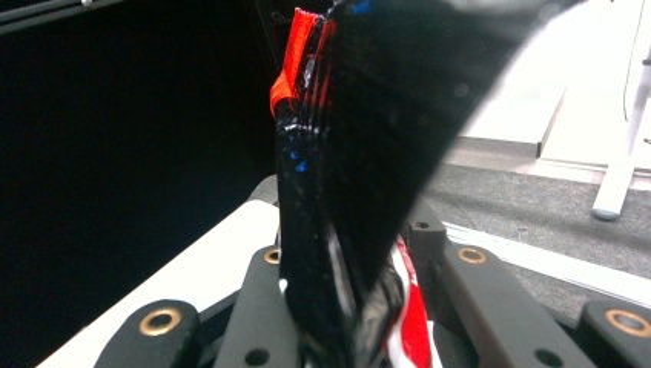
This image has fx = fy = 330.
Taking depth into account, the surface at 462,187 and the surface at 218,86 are 1045 millimeters apart.
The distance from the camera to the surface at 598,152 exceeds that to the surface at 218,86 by 208 millimeters.
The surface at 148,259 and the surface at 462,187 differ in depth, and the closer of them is the surface at 148,259.
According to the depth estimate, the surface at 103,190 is 985 millimeters from the camera.
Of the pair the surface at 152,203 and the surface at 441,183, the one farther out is the surface at 441,183.
